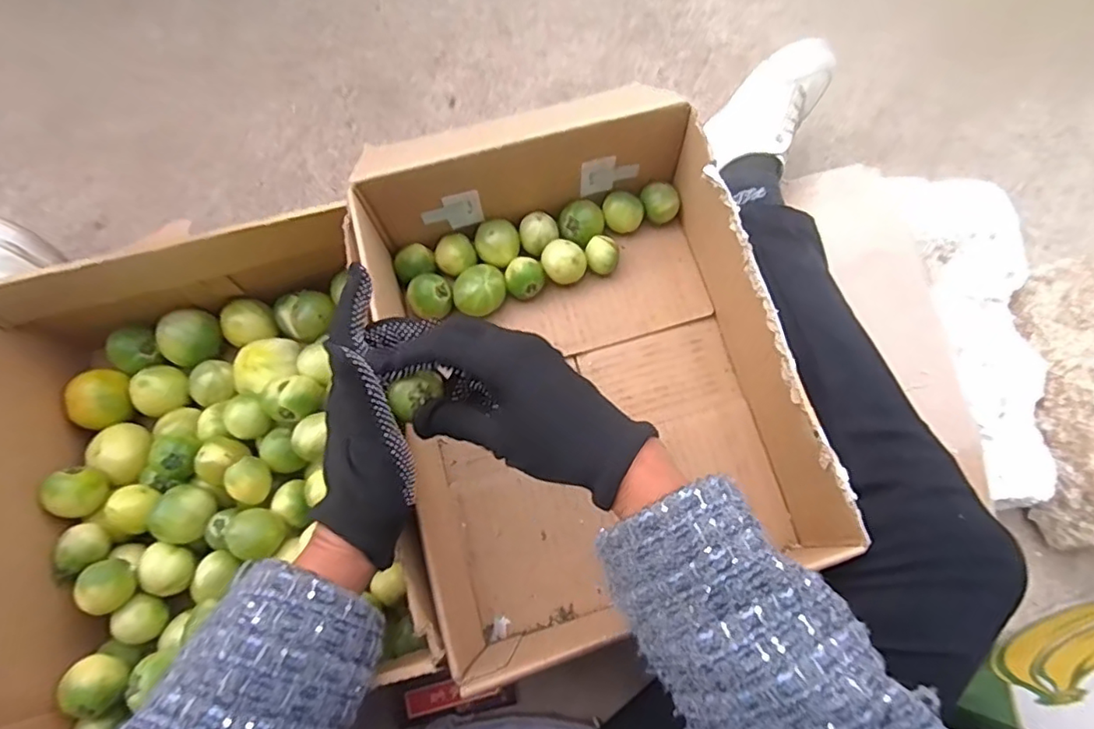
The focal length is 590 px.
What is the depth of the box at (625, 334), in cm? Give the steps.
Opposite edges: (453, 129), (622, 639)
True size ~ 42.0 cm
Size in the image = sqrt((622 - 453)**2 + (639 - 129)**2) = 537 px
Distance from the camera = focal length * true size / size in the image = 590 * 42.0 / 537 = 46.1 cm
